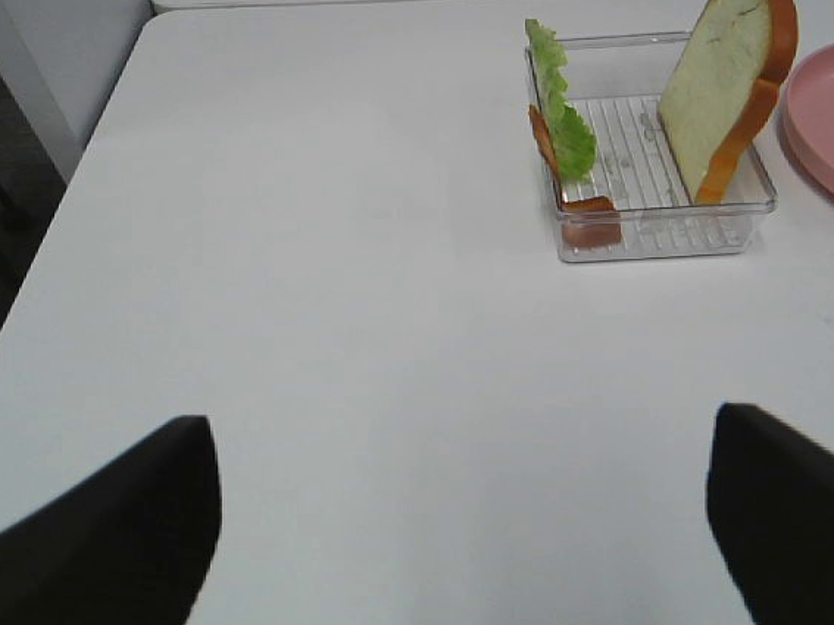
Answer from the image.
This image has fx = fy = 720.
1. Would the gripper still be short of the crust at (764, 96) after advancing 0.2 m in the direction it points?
yes
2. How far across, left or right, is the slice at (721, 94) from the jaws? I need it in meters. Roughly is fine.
Just about 0.17 m right.
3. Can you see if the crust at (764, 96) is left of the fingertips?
no
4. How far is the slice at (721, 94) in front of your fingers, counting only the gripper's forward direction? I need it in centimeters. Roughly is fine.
About 37 cm.
